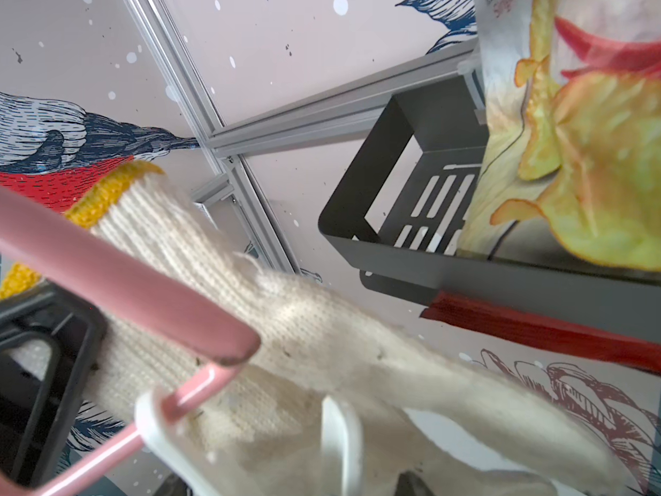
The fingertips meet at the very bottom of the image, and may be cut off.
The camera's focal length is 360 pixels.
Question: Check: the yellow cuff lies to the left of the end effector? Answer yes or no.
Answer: yes

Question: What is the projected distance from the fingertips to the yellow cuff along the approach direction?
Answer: 1.0 inches

